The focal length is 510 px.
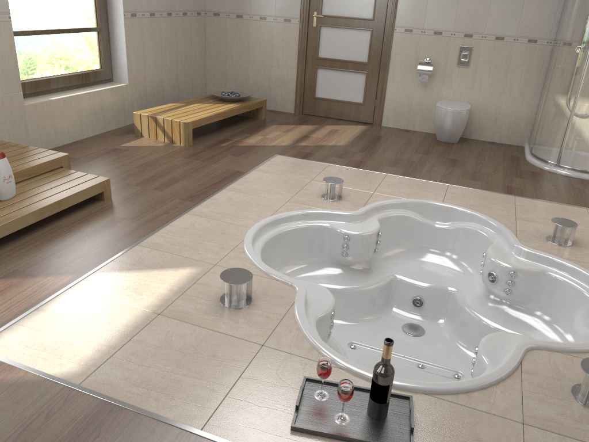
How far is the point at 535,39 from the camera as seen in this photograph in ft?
16.3

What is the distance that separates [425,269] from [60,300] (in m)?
2.37

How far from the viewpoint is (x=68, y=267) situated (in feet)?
8.39

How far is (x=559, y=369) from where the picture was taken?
6.76 feet

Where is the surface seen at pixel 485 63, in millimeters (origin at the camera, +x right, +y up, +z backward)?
(1953, 1613, -5210)

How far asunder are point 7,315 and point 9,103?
2.31 meters

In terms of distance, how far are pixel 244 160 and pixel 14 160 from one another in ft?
5.67

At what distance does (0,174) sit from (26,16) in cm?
188

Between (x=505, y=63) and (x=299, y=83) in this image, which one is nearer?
(x=505, y=63)

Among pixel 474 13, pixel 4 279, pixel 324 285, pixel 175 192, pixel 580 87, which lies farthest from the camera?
pixel 474 13

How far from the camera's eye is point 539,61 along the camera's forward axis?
503cm

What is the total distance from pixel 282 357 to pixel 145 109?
3566mm

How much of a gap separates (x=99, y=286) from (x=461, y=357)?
6.96 feet

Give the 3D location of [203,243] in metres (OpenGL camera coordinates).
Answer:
(-0.52, -0.13, -2.89)

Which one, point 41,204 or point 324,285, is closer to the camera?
point 41,204

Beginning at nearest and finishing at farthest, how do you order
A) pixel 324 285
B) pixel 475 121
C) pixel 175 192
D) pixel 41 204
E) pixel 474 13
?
pixel 41 204 < pixel 324 285 < pixel 175 192 < pixel 474 13 < pixel 475 121

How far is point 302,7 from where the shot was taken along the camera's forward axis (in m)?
5.65

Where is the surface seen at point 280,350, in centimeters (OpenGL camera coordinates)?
(-6, -53, -207)

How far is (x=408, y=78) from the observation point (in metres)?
5.54

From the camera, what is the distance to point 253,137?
503 cm

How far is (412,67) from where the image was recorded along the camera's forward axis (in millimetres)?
5481

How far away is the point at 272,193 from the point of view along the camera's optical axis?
368 centimetres
